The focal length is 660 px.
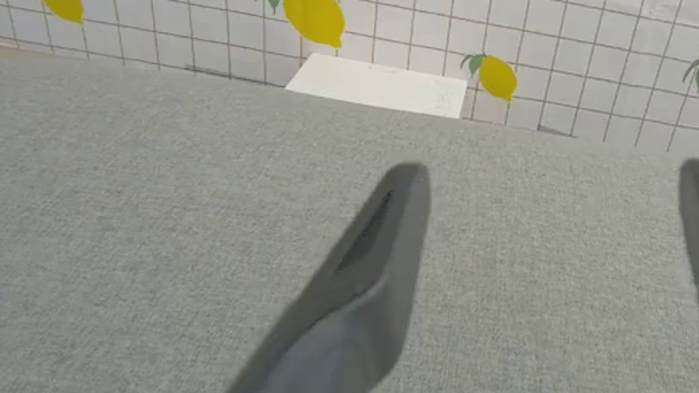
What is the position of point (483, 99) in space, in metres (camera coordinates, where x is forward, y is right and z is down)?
(0.928, 0.186, -0.140)

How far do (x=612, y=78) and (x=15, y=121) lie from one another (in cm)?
71.0

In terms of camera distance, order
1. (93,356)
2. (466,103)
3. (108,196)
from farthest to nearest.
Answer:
(466,103)
(108,196)
(93,356)

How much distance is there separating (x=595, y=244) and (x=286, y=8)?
707 millimetres

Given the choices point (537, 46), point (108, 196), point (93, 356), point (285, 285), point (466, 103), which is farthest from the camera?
point (466, 103)

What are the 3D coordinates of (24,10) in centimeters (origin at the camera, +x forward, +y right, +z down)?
(102.4, -44.1, -26.3)

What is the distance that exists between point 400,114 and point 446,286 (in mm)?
161

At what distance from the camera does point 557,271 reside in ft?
0.952

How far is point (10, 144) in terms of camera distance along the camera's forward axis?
1.246 feet

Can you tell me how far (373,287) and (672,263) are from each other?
257 mm

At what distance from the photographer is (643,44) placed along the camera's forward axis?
0.815 meters

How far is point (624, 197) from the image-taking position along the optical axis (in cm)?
34.3

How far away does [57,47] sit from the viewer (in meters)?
1.026

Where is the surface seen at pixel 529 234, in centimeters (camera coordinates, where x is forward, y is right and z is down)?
(31.3, 8.5, 1.8)

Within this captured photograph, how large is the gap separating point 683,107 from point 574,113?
15.7 centimetres

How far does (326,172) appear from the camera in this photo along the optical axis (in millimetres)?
355

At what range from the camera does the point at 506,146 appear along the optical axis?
38.8 centimetres

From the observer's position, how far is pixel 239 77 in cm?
99.6

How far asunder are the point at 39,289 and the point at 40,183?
7.7cm

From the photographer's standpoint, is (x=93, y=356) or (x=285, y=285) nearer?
(x=93, y=356)

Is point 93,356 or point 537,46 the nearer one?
point 93,356

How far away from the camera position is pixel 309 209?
0.328 meters

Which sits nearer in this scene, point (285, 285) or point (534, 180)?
point (285, 285)
